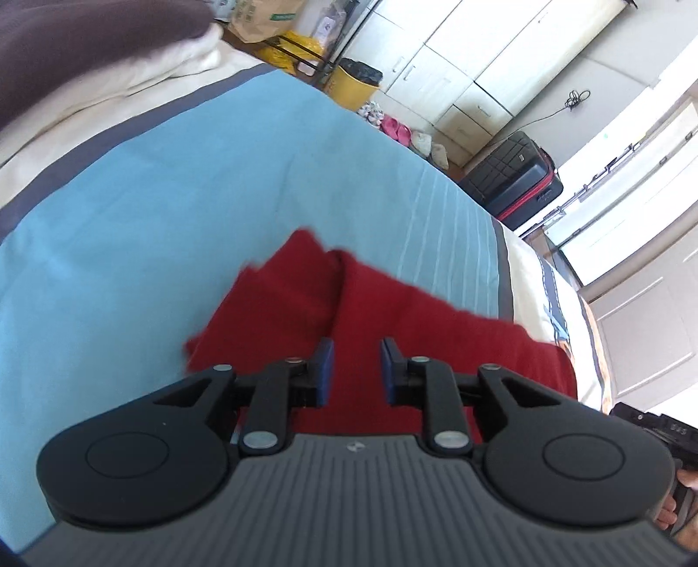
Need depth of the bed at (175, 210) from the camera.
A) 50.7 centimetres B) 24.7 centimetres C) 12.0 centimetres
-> B
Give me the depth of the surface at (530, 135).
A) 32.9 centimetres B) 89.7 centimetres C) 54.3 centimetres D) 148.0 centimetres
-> D
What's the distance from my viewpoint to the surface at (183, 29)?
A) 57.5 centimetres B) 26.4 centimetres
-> B
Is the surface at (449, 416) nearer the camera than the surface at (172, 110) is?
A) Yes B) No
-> A
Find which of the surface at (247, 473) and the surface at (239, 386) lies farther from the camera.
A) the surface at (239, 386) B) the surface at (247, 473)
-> A
